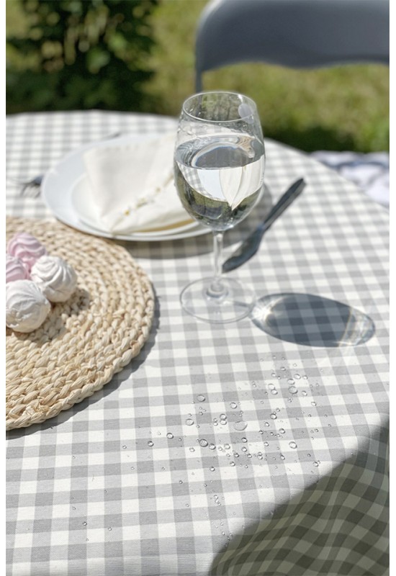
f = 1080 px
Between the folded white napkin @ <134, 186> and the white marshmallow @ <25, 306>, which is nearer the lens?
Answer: the white marshmallow
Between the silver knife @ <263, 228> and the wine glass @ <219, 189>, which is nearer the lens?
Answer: the wine glass
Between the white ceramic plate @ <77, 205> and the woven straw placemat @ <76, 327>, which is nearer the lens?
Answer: the woven straw placemat
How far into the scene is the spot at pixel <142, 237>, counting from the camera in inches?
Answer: about 42.6 inches
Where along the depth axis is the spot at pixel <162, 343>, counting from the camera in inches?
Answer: about 38.0 inches
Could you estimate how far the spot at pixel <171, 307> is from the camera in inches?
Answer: about 39.7 inches
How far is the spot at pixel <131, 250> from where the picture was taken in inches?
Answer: about 42.7 inches
